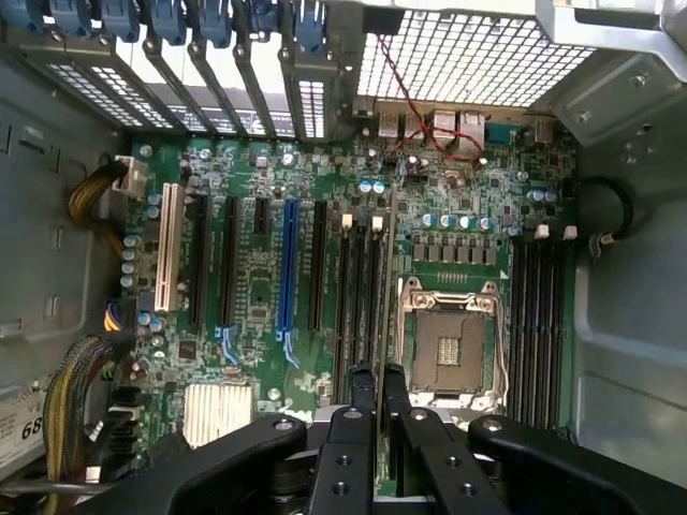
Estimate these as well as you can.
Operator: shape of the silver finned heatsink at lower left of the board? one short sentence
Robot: The heatsink looks roughly square from above.
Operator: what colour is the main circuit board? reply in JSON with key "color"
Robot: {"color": "green"}
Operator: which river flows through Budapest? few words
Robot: The Danube
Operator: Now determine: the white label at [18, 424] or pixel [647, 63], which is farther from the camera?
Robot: The white label at [18, 424]
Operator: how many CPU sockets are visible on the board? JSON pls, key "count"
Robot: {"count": 1}
